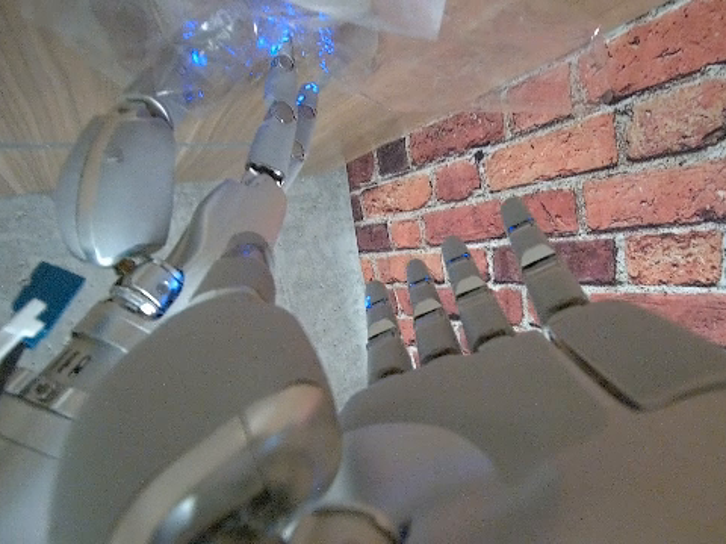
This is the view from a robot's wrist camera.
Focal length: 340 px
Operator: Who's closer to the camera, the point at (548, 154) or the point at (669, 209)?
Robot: The point at (669, 209).
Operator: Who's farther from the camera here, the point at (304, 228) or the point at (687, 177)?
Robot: The point at (304, 228).
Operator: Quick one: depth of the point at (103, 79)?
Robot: Around 29.3 cm.
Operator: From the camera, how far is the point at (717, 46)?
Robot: Around 28.6 cm.
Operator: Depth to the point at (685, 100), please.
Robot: Around 31.2 cm.
